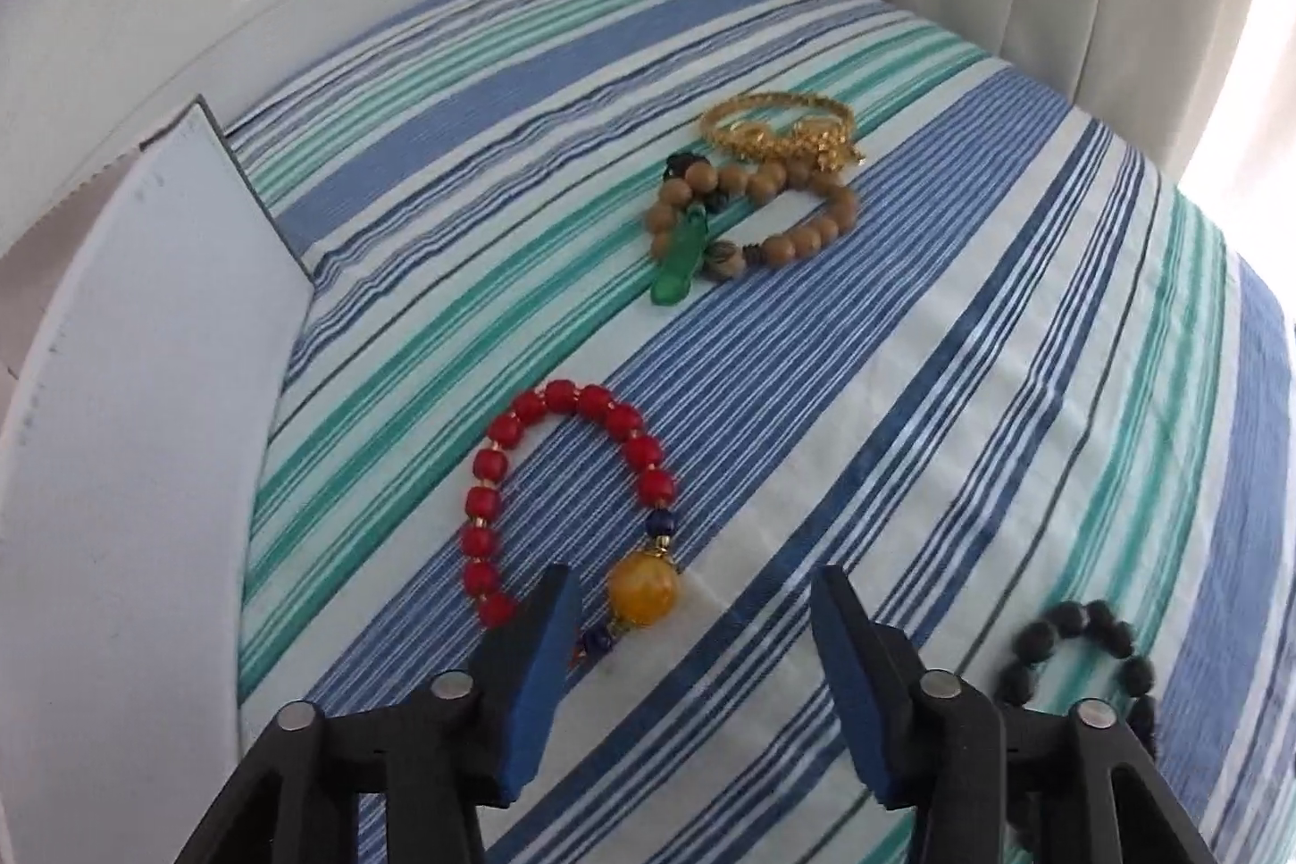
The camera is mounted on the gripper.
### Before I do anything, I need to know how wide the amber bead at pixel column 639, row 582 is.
~1.7 centimetres

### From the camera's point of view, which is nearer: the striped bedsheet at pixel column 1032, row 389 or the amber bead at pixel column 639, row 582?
the amber bead

